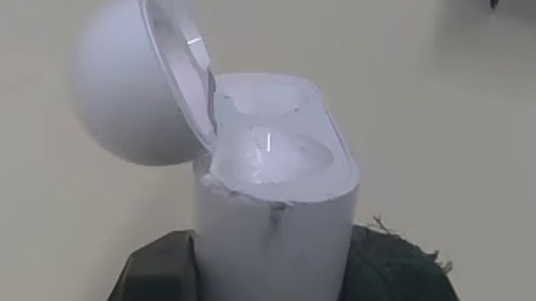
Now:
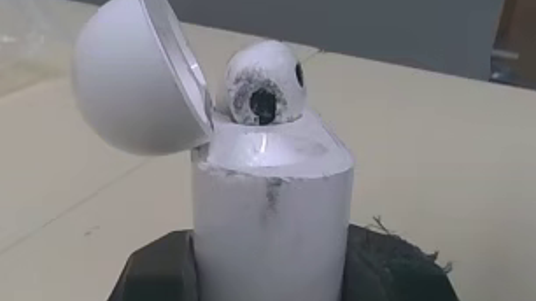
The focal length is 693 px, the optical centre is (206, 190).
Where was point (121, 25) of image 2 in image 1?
moved
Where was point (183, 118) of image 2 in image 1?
moved
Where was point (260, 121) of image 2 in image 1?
moved
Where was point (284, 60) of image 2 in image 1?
moved
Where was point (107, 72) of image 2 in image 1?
moved
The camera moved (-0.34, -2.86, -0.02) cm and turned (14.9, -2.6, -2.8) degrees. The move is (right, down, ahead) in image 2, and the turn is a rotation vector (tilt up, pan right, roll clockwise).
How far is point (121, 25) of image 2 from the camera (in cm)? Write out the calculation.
In image 1: it moved, so can't triangulate
Depth by eye ≈ 7.9 cm
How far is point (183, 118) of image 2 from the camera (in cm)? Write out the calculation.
In image 1: it moved, so can't triangulate
Depth by eye ≈ 8.1 cm
